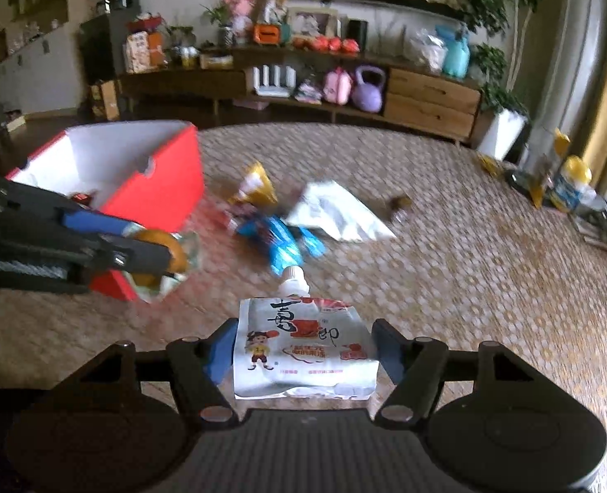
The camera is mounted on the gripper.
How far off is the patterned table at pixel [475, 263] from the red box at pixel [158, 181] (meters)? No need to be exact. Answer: 0.39 m
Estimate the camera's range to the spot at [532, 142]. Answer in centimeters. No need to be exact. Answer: 133 cm
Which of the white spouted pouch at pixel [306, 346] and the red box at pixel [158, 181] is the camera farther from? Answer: the red box
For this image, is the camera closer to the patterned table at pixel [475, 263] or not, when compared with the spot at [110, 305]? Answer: no
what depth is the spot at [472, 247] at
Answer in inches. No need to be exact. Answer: 14 in
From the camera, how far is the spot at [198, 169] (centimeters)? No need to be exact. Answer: 39 cm
